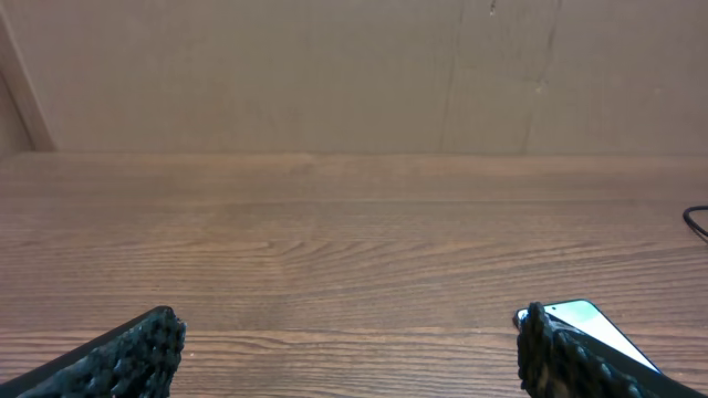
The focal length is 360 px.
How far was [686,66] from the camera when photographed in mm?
566

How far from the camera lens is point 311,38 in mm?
543

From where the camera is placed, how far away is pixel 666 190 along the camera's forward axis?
52.2cm

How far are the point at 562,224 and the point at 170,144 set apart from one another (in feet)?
2.032

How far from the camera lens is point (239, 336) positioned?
11.71 inches

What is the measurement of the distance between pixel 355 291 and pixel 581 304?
0.203 metres

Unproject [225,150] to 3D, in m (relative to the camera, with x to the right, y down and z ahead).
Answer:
(-0.227, -0.086, 0.629)

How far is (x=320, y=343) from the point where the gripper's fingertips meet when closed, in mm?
216

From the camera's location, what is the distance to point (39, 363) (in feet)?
0.902

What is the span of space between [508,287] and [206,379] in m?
0.277

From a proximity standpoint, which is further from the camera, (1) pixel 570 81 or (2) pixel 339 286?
(1) pixel 570 81

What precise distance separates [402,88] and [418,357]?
426mm

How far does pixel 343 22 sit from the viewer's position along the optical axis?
0.533m

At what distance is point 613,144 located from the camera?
62.7 centimetres

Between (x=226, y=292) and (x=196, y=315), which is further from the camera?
(x=226, y=292)

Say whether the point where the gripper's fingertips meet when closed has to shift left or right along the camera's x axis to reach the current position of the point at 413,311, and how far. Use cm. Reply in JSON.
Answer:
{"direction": "right", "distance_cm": 5.3}

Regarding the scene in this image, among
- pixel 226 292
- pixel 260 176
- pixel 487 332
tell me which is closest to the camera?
pixel 487 332

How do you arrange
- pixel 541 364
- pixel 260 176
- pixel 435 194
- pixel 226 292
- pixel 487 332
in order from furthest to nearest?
1. pixel 260 176
2. pixel 435 194
3. pixel 226 292
4. pixel 487 332
5. pixel 541 364

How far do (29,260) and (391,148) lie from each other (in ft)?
1.655

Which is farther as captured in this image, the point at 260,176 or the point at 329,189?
the point at 260,176

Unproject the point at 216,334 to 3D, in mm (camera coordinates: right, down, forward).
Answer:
(-116, 113, 300)

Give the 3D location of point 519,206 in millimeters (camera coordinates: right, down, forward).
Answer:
(220, 9, 480)

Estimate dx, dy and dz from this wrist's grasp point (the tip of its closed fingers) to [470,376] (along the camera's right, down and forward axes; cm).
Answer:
(8.8, 9.9, 17.3)

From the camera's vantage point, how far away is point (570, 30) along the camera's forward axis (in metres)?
0.540

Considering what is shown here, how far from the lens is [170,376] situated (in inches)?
3.61

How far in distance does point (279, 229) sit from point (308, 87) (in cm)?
26.2

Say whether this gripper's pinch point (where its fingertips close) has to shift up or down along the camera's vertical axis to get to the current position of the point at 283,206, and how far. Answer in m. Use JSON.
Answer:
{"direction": "up", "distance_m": 0.025}
